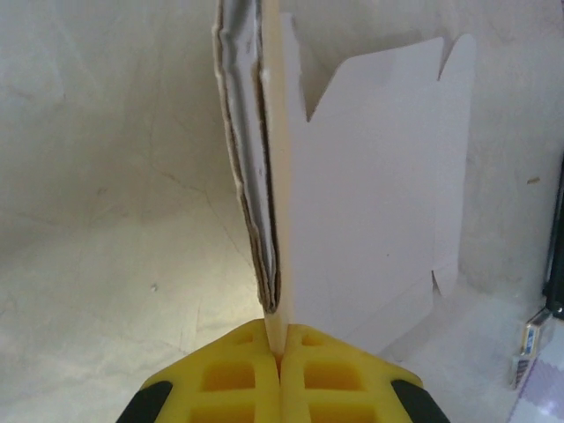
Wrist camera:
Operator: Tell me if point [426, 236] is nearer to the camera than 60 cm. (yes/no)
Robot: yes
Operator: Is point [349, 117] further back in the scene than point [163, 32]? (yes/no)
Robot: yes
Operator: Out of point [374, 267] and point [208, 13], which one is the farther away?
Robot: point [374, 267]
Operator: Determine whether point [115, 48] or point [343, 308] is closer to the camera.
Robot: point [115, 48]
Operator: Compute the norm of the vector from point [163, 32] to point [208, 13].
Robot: 3 cm
